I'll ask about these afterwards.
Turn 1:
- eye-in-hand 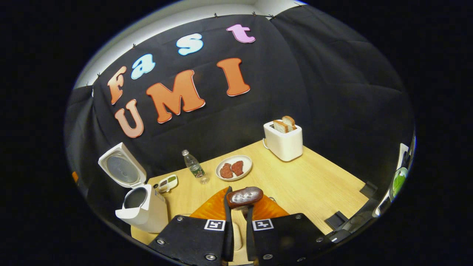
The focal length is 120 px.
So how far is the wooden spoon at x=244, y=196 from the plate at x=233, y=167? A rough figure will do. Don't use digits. Fifty-three centimetres.
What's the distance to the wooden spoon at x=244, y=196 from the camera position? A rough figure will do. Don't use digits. Ten centimetres.
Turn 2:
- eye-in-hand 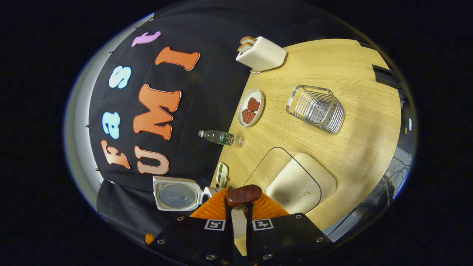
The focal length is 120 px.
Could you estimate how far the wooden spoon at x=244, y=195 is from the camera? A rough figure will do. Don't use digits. Ten centimetres.
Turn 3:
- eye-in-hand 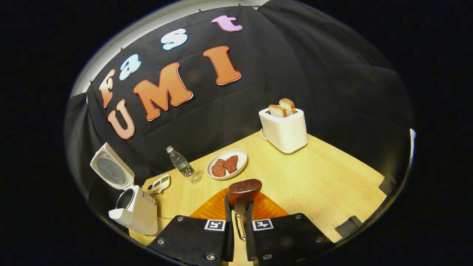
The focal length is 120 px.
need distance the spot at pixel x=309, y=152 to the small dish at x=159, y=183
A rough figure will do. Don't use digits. Eighty-one centimetres.
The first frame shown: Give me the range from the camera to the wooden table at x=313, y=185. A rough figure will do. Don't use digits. Thirty-three centimetres.
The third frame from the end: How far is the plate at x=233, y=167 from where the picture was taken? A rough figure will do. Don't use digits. Sixty-one centimetres.
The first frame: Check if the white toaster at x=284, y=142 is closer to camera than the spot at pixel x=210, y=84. Yep.
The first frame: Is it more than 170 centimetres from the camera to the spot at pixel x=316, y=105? Nope.
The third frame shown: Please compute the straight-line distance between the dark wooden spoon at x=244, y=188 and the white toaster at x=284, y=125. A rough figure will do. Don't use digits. Thirty-one centimetres.
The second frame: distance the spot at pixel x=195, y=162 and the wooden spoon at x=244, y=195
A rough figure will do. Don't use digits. Eighty-six centimetres.
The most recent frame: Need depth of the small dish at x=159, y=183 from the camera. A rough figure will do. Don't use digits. Fifty-five centimetres.
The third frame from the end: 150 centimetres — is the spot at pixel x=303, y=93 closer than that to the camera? Yep.
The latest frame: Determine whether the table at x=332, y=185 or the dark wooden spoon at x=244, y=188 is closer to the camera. The dark wooden spoon.
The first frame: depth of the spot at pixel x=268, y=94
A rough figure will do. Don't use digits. Seventy-eight centimetres.
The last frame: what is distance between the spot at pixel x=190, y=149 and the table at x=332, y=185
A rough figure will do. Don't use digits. Seventy-nine centimetres.
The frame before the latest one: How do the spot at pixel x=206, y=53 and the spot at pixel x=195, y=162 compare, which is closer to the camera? The spot at pixel x=206, y=53.
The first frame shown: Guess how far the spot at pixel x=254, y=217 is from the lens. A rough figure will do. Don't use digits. Eight centimetres.
